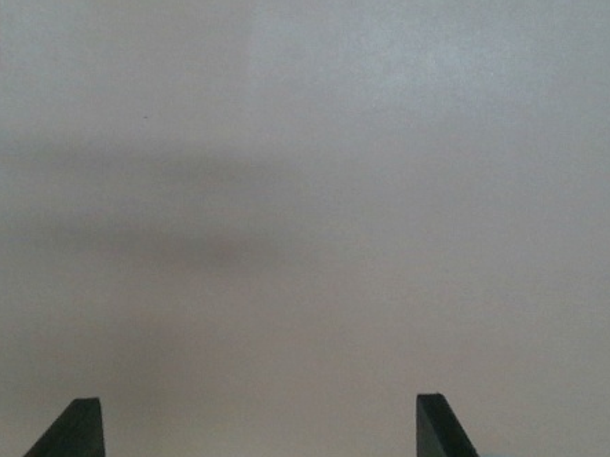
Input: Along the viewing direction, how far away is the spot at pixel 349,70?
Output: 579 millimeters
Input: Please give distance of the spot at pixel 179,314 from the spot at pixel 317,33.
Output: 365 millimeters
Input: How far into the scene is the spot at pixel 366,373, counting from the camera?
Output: 663 millimeters
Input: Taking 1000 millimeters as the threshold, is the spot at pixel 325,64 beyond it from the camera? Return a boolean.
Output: false
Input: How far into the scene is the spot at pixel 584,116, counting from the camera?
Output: 585 millimeters
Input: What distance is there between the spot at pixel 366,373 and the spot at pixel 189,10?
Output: 471 millimeters
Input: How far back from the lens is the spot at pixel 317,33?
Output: 570 millimeters
